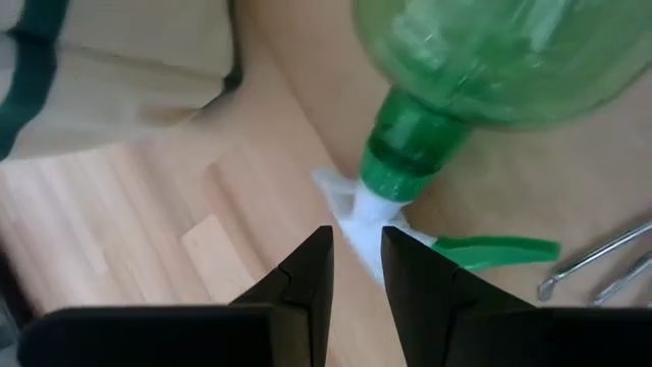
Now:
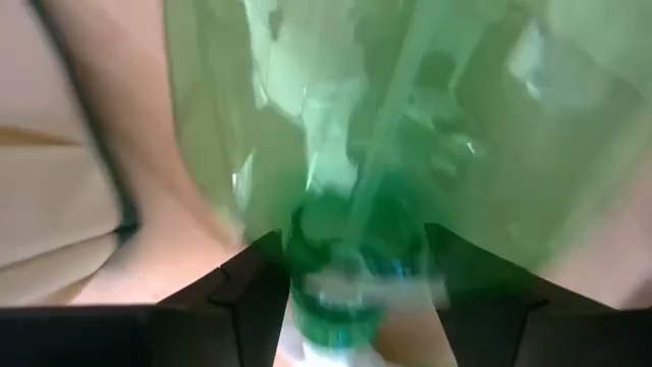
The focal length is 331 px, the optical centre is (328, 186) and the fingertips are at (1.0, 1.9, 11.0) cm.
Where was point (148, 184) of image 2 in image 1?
[250, 35]
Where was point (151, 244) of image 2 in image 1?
[242, 100]
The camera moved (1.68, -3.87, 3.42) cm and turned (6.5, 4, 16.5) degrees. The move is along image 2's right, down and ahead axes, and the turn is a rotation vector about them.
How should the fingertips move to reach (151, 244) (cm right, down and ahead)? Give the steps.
In image 1: (242, 100)
Lens distortion: small
Without the rotation = (242, 100) rotated by (-6.5, -4, -16.5) degrees = (203, 168)
Disparity in y = 168 - 244 = -76 px
Pixels from centre = 168 - 186 = -18 px
Depth = (focal length × move down - pixels from centre × move ahead) / disparity = (331 × (-3.87) - (-18) × 3.42) / (-76) = (-1280.97 - (-61.56)) / (-76) = -1219.41 / (-76) = 16.0 cm
Right of the camera = (x - centre x) × depth / focal length = (151 - 328) × 16.0 / 331 = -8.6 cm
Down from the camera = (y - centre y) × depth / focal length = (244 - 186) × 16.0 / 331 = 2.8 cm
Offset = (right, down, depth) - fingertips = (-8.6, 2.8, 16.0) - (1.0, 1.9, 11.0) = (-9.6, 0.9, 5.0) cm
Is that point where the fingertips would close? no
